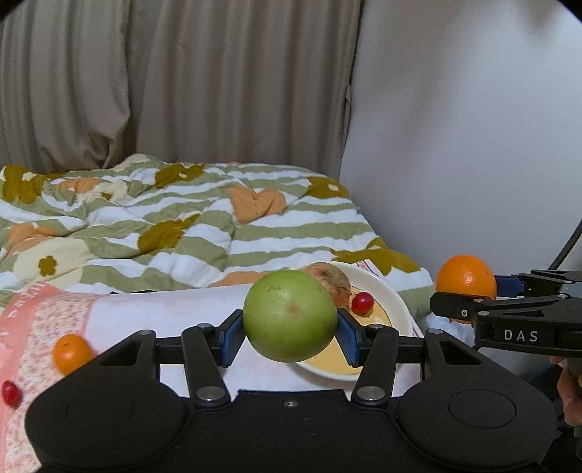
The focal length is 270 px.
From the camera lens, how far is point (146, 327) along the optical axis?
12.25 inches

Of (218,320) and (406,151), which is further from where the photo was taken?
(406,151)

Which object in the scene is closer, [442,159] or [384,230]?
[442,159]

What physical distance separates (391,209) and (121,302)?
100.3 cm

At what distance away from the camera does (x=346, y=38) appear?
1.013 m

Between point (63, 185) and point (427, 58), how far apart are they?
1.447 meters

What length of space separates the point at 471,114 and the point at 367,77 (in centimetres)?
62.6

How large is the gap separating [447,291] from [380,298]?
0.705 ft

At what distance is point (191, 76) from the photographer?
1034 millimetres

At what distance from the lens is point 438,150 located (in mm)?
761

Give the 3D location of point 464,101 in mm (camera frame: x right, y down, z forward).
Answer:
(528, -464, 602)

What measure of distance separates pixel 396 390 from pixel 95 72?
146.7cm

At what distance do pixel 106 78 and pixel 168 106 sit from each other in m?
0.369

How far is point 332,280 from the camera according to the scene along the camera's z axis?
339 mm

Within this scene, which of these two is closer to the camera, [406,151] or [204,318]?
[204,318]

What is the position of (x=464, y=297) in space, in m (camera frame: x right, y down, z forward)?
(0.116, 0.029, 0.154)

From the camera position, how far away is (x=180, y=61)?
0.967 meters

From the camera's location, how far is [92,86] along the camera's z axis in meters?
0.789

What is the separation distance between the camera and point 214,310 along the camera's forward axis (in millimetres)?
355

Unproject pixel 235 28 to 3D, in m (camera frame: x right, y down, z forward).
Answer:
(-0.259, -1.048, 0.912)

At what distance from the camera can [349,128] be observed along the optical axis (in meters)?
1.264

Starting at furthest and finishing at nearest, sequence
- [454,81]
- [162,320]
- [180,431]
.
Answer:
[454,81]
[162,320]
[180,431]

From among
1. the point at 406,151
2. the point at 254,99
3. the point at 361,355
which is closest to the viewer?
the point at 361,355
